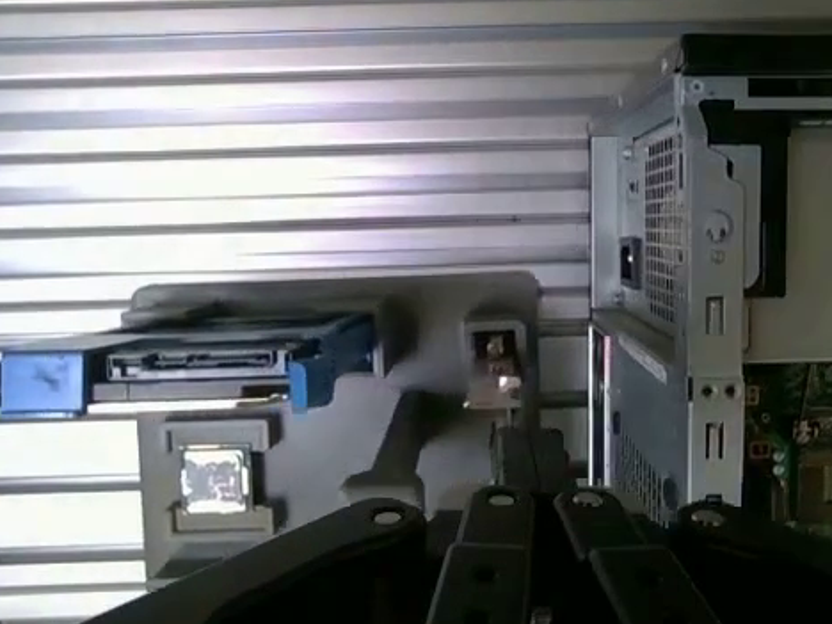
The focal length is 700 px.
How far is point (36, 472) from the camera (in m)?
0.38
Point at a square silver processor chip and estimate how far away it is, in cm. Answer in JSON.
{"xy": [216, 472], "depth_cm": 36.4}
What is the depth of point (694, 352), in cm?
20.9
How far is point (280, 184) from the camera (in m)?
0.38
